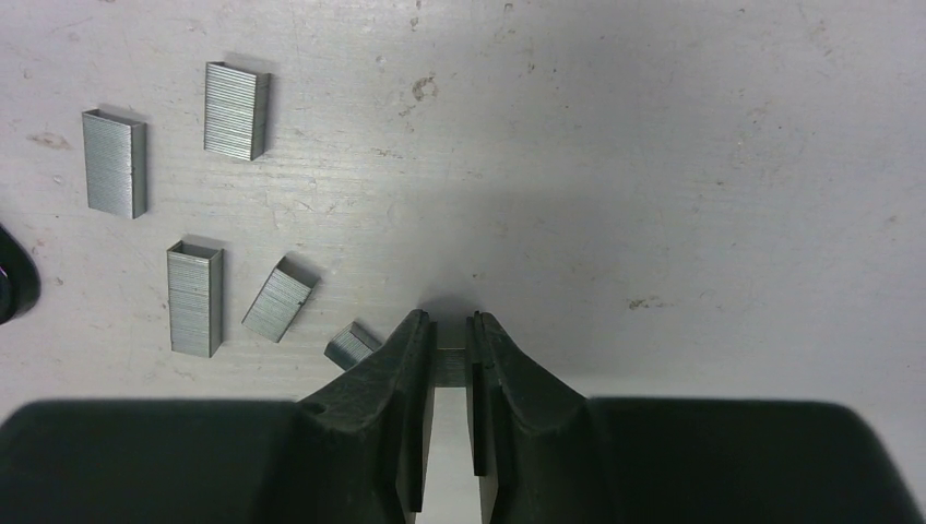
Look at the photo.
The longest visible dimension of the small silver-grey staple strip at (114, 135) is 2.7 centimeters.
Relative to the camera, the small silver-grey staple strip at (114, 135) sits at a depth of 12.0 centimeters.
